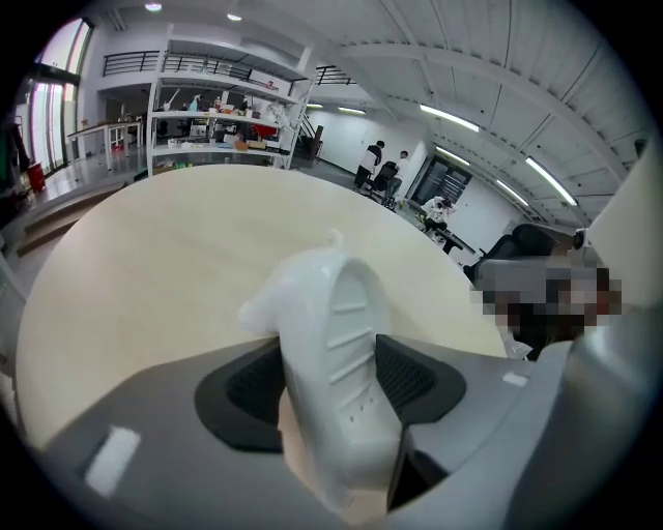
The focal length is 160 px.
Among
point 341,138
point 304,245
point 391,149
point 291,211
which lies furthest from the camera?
point 341,138

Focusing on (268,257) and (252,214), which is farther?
(252,214)

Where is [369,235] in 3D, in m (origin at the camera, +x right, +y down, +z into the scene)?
(0.104, -0.067, 0.393)

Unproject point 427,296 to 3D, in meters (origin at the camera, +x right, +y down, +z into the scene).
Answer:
(0.195, 0.071, 0.275)

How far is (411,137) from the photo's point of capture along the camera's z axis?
11.397 feet

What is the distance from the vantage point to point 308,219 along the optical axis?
344 mm

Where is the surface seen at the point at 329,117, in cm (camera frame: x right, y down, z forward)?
(3.6, -533.2, 455.4)

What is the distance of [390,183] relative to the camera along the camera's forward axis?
3.503 meters

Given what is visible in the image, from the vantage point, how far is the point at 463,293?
0.335 meters

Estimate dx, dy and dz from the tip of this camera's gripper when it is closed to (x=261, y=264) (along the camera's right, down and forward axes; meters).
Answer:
(-0.100, -0.049, 0.093)

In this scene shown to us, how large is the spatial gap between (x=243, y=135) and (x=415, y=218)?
5.360m

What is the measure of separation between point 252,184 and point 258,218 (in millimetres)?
193

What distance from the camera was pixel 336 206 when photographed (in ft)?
1.552

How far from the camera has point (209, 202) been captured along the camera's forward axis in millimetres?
263

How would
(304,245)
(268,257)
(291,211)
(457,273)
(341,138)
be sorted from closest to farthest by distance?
(268,257) → (304,245) → (291,211) → (457,273) → (341,138)

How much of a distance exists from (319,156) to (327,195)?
6.202 meters

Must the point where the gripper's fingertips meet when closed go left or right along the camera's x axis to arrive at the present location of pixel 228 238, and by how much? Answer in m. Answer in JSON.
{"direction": "left", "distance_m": 0.163}

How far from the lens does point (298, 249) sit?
25.6cm

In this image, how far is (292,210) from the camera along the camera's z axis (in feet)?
1.159

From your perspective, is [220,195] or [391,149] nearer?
[220,195]

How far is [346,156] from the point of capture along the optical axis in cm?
484.1

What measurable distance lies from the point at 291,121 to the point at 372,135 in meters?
3.475

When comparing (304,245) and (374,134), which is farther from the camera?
(374,134)

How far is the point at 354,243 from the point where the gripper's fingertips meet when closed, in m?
0.248

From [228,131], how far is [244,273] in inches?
188.75

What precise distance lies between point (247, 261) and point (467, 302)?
0.483m

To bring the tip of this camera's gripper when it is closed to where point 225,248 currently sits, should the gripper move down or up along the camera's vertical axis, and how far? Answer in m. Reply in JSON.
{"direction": "up", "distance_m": 0.071}
